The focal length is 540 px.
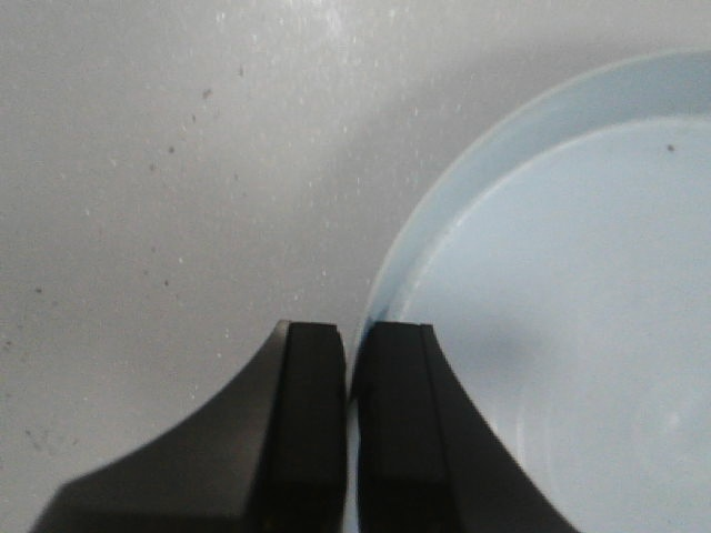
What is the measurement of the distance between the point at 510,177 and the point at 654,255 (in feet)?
0.137

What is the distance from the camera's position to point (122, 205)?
0.147 meters

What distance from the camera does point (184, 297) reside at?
0.480ft

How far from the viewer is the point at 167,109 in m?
0.147

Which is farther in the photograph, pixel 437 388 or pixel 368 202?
pixel 368 202

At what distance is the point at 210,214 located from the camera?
0.147 meters

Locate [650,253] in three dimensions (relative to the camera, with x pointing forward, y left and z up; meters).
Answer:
(0.141, -0.076, -0.003)

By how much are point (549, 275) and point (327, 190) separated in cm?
6.2

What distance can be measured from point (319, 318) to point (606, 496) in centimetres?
8.7

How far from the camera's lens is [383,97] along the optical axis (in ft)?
0.479

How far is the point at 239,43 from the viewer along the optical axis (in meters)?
0.147

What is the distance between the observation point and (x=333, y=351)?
0.339 feet

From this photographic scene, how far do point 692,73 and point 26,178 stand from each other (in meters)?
0.176

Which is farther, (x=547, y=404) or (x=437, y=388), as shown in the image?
(x=547, y=404)

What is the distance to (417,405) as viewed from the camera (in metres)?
0.087

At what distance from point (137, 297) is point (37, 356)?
0.031m

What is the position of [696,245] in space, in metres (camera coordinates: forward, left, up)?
(0.141, -0.087, -0.001)

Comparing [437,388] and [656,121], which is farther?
[656,121]

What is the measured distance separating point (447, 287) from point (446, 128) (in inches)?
1.66

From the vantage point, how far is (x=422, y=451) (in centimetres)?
7.6

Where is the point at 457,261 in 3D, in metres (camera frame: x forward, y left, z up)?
(0.142, -0.026, -0.005)
